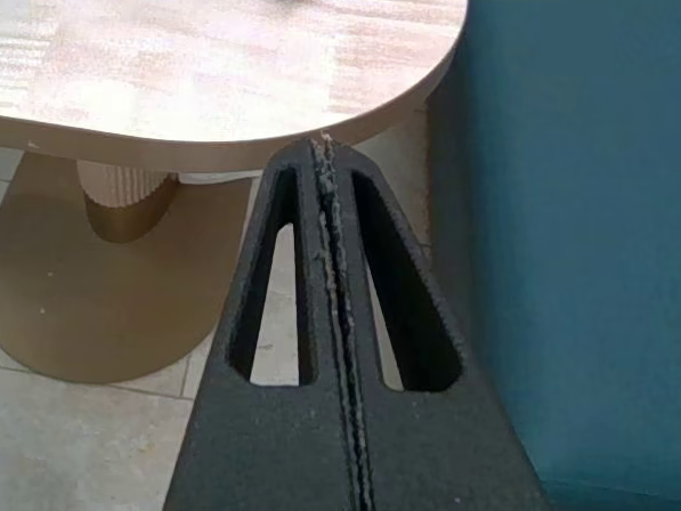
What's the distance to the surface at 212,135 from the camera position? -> 30 centimetres.
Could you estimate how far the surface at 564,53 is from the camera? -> 88 centimetres.
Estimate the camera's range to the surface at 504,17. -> 91 centimetres.
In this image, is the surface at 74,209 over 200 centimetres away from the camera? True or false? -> False.
